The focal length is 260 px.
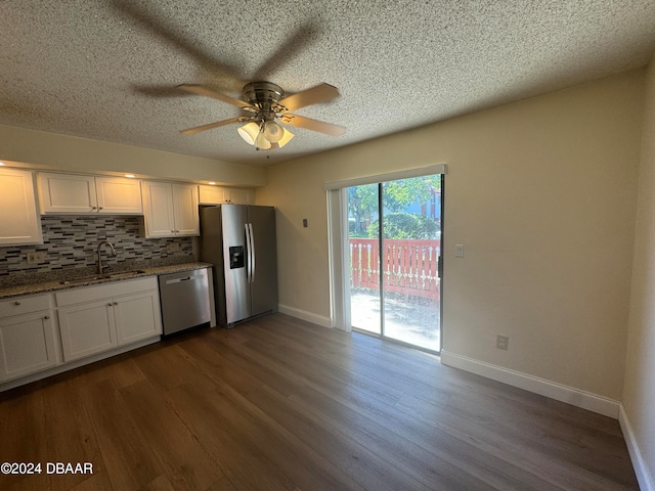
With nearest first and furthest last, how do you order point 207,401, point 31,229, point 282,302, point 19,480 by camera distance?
point 19,480, point 207,401, point 31,229, point 282,302

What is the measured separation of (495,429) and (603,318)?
1.05 meters

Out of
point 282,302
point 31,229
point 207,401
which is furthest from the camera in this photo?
point 282,302

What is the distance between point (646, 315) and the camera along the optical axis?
1.47 meters

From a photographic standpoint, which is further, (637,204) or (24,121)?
(24,121)

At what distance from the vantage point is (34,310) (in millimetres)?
2361

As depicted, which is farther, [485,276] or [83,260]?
[83,260]

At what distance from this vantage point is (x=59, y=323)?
98.3 inches

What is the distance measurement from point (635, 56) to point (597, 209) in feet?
2.86

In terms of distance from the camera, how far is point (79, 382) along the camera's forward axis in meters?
2.41

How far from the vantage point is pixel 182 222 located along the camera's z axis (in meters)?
3.57

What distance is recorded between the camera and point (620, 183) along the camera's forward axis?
1.70 m

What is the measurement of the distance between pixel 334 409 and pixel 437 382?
95 cm

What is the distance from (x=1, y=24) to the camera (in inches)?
44.7

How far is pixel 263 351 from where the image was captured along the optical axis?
2916mm

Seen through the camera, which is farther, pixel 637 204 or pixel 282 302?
pixel 282 302

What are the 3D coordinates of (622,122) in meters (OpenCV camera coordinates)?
(1.87, -0.78, 1.67)

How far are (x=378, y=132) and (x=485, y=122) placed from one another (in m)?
0.95

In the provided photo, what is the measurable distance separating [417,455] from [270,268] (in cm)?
300

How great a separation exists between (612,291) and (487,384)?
112 cm

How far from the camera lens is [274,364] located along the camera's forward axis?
2635 mm

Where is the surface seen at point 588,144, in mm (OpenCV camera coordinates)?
(1759, -678, 1779)

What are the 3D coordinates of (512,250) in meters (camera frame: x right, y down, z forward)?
(1.48, 0.04, 2.12)
